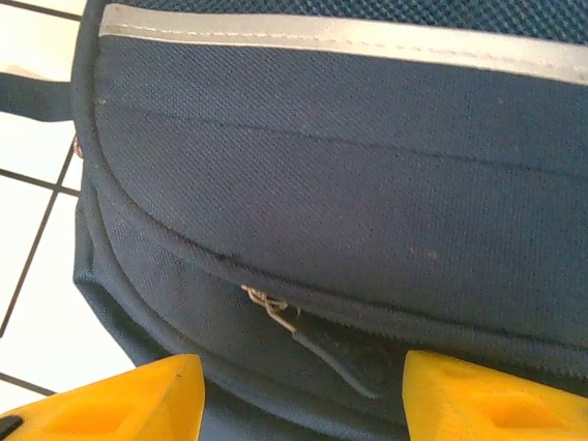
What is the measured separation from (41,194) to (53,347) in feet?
0.27

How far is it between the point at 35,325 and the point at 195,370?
0.545ft

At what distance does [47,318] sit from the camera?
20.9cm

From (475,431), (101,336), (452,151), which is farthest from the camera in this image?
(101,336)

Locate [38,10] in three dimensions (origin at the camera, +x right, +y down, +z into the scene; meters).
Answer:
(-0.153, -0.126, 0.243)

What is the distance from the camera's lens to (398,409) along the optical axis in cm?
9.6

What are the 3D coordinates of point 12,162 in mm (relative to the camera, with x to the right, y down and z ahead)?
(-157, -33, 227)

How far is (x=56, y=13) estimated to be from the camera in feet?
0.79

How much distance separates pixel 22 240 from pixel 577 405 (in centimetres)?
24.6

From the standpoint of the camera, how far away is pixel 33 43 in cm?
24.0

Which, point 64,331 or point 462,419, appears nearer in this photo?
point 462,419

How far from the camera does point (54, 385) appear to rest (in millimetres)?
202

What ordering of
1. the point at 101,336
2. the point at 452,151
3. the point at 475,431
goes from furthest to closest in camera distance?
the point at 101,336, the point at 452,151, the point at 475,431

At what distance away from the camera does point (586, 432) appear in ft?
0.19

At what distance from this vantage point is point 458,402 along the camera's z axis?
66 mm

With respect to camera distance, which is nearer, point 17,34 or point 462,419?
point 462,419

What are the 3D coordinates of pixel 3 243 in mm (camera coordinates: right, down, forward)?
(-157, 13, 218)

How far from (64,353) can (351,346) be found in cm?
17.5

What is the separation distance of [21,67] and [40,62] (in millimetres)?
12

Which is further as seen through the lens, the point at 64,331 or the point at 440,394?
the point at 64,331

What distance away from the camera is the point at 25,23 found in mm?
243

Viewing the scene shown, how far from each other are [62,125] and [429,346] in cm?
22.8

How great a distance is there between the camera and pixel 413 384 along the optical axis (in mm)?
85
